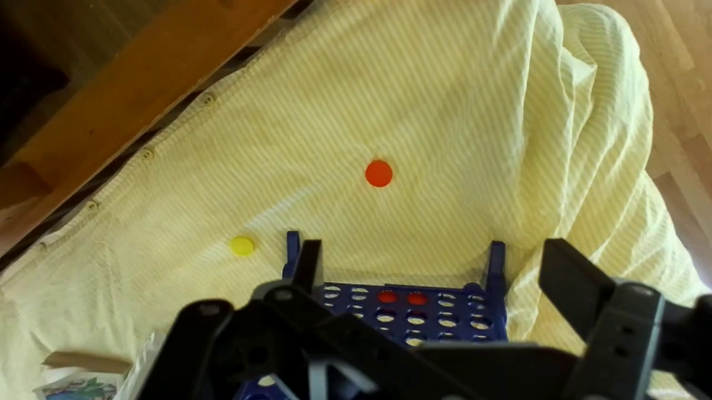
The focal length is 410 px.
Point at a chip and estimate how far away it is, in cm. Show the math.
Position in the image: (378, 173)
Endpoints: (369, 164), (388, 183)
Size in the image = sqrt((388 - 369)^2 + (183 - 164)^2) = 27 px
Real size ≈ 3.3 cm
Distance = focal length * real size / size in the image = 410 * 3.3 / 27 = 50.1 cm
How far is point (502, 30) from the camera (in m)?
0.401
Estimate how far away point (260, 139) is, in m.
0.489
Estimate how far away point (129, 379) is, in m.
0.647
